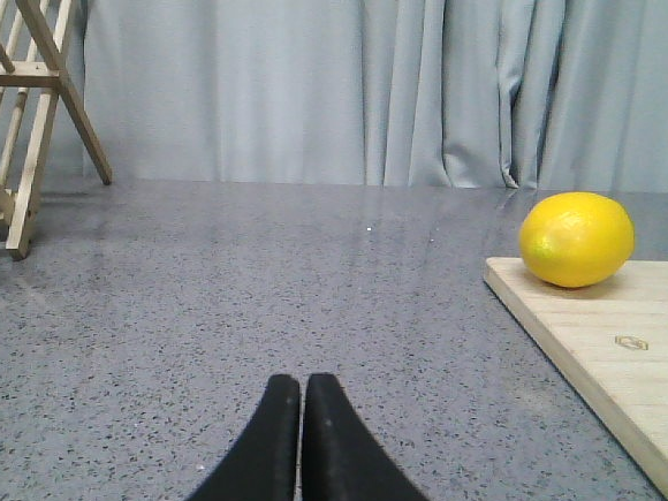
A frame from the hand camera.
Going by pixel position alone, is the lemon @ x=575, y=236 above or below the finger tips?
above

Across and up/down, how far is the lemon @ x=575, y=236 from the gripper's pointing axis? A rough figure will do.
right: 18 centimetres, down: 5 centimetres

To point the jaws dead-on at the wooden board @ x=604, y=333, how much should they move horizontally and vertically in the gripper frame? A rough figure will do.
right: 18 centimetres, down: 9 centimetres

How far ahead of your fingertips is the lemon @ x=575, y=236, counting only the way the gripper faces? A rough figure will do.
~24 centimetres

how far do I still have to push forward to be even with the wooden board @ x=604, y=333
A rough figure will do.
~19 centimetres

